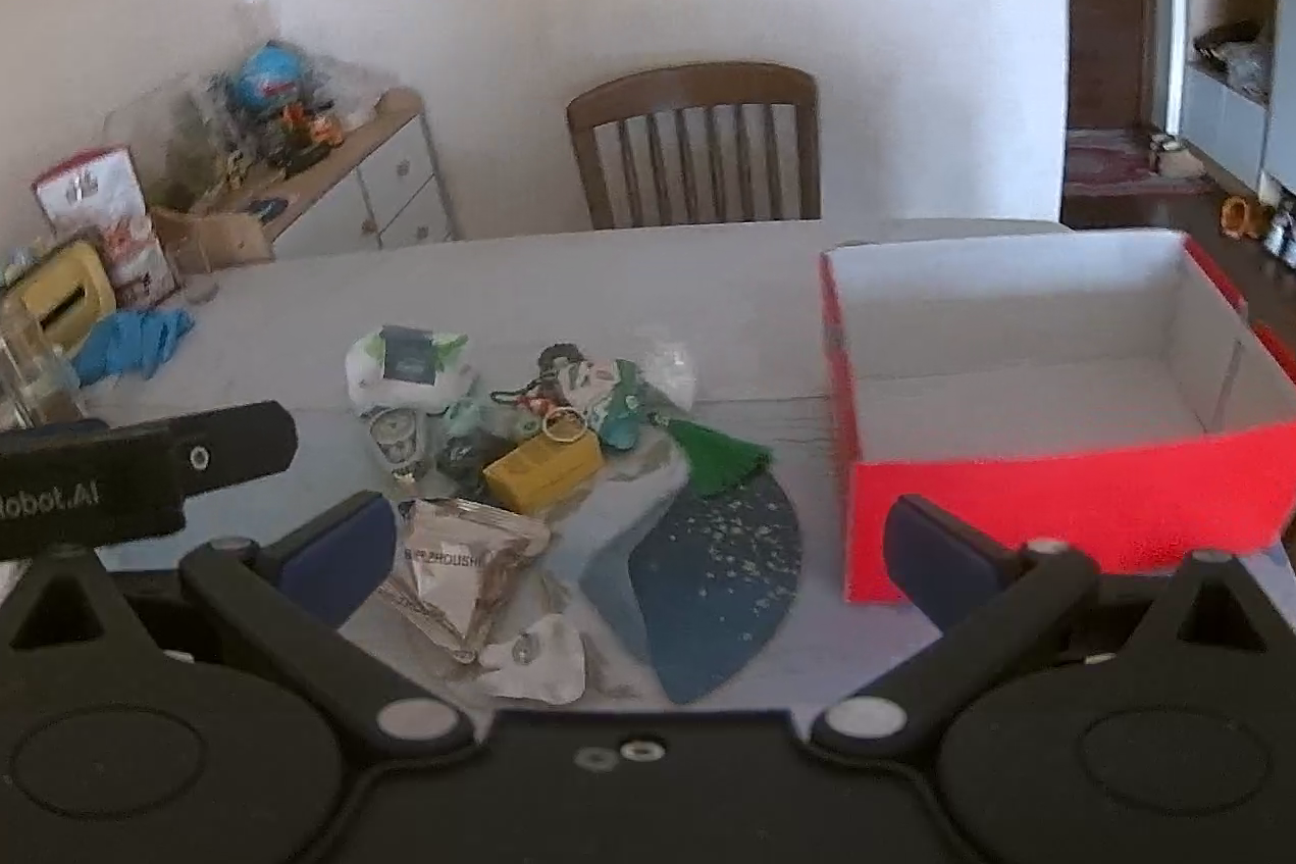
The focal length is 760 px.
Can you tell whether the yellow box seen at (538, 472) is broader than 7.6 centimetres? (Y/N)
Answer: N
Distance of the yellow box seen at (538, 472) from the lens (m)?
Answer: about 0.487 metres
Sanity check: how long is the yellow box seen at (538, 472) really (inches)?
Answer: about 3.1 inches
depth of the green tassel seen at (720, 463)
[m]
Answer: about 0.507 metres
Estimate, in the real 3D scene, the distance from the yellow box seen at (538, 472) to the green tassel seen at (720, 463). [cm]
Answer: about 12.2 centimetres
